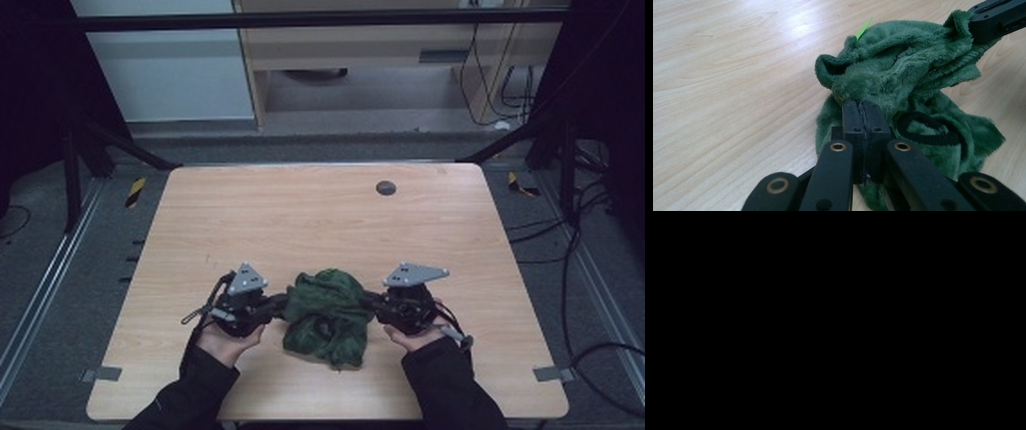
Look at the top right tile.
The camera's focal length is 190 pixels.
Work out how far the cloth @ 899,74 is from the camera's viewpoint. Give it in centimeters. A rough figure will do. 12 cm
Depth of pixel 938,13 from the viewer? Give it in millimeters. 336 mm
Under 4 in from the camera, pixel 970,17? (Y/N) N
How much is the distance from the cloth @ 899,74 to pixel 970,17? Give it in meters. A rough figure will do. 0.09 m
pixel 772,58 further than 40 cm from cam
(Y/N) N
